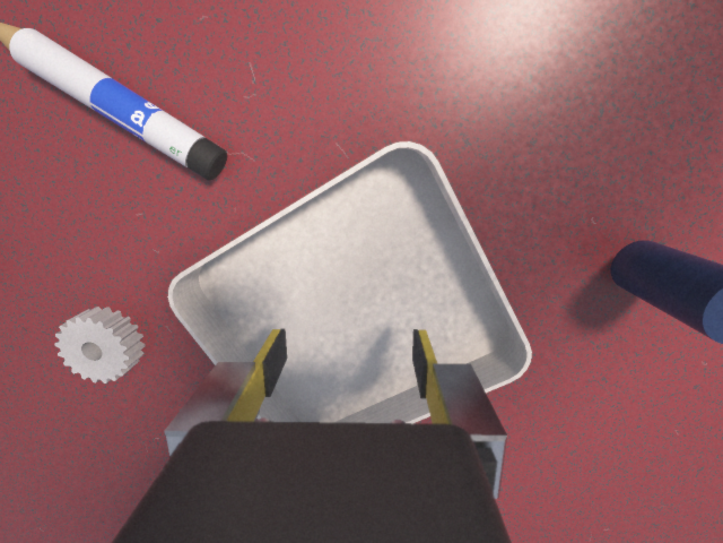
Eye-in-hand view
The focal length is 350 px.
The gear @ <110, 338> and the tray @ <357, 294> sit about fifteen centimetres from each other.
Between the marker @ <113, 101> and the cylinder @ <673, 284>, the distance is twenty-six centimetres.
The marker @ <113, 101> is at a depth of sixteen centimetres.
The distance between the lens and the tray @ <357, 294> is twenty centimetres.
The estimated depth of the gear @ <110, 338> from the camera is twenty-one centimetres.
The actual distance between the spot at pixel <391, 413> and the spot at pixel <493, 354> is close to seven centimetres.
